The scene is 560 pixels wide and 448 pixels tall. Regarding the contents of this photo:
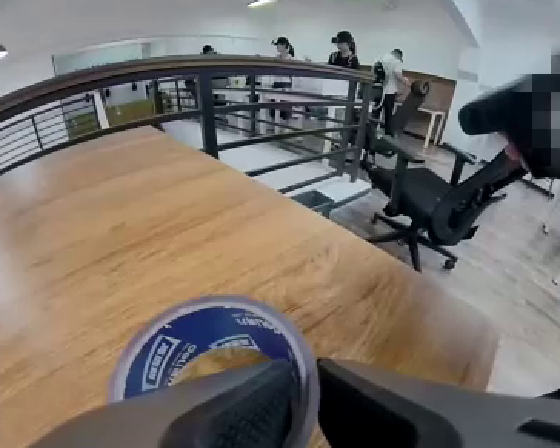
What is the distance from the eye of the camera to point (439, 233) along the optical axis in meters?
0.930

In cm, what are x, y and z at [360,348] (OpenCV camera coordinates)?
(5.3, 8.3, 13.5)

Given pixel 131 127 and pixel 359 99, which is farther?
pixel 359 99

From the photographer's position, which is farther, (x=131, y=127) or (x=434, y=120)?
(x=434, y=120)

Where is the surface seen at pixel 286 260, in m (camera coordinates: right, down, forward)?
(0.006, 0.033, 0.208)

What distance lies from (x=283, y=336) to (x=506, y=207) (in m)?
3.330

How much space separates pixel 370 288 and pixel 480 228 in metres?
2.231

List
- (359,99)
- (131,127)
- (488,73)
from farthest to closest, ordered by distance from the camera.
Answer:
(488,73) → (359,99) → (131,127)

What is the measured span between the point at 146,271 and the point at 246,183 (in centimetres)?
19.7

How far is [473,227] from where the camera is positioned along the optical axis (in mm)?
953

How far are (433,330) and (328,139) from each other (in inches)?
83.73

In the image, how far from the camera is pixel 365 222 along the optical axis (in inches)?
66.03

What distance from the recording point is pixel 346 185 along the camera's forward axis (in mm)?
2008

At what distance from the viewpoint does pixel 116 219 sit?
25.8cm

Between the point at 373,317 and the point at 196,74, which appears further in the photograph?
the point at 196,74

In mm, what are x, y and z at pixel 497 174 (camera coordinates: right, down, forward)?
(912, -235, 747)

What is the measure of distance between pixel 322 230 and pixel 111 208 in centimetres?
27.6

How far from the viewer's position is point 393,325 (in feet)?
0.492

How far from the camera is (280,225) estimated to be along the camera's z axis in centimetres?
25.5

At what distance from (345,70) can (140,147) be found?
136.8cm

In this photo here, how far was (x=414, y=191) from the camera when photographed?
1060mm

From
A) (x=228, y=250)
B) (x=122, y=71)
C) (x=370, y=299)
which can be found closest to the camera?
(x=370, y=299)

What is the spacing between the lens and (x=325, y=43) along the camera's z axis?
439.0 cm
